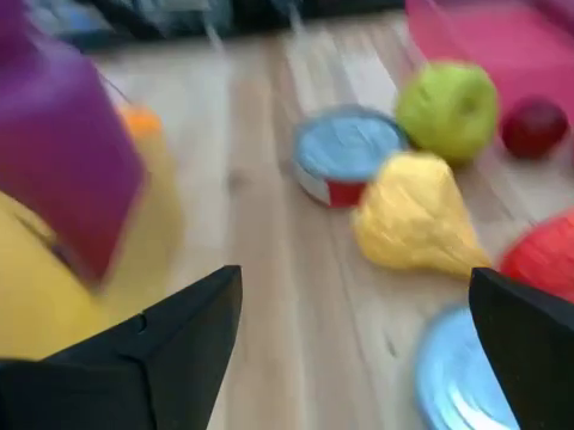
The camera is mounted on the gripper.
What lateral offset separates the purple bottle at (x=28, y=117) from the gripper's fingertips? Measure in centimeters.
13.8 cm left

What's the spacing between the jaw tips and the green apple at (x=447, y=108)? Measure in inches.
7.8 in

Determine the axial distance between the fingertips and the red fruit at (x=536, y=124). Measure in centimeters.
19.7 cm

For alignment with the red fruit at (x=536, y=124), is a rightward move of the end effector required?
yes

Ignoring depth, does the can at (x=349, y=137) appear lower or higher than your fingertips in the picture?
higher

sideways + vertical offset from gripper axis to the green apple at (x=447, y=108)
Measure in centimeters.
7.7 cm right, 3.2 cm up

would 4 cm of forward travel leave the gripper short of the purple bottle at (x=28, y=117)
yes

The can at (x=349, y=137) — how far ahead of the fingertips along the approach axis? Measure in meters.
0.204 m

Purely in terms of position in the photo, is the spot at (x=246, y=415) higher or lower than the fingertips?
lower

